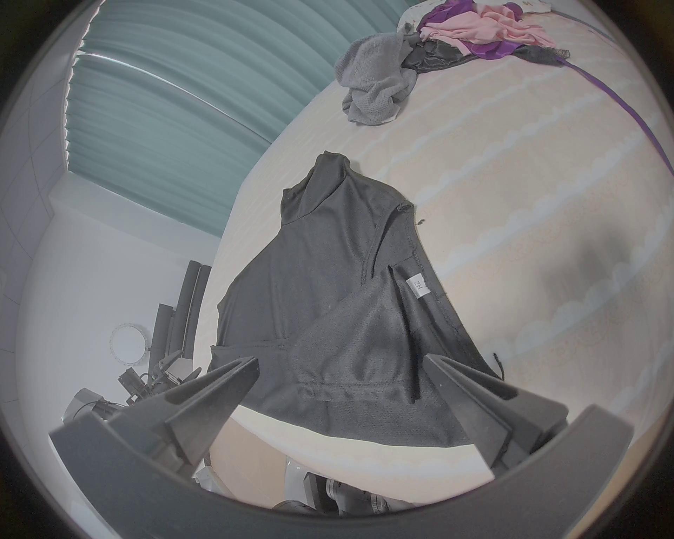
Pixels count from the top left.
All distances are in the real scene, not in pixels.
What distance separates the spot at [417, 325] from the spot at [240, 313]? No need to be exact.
0.39 meters
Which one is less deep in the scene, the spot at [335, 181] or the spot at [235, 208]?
The spot at [335, 181]
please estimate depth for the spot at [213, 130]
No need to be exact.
1.16 meters
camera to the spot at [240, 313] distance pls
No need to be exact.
0.39 meters
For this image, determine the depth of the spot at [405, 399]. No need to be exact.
0.11 meters
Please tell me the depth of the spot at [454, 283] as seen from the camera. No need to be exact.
0.13 meters
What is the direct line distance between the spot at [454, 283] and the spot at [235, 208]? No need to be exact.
1.29 meters
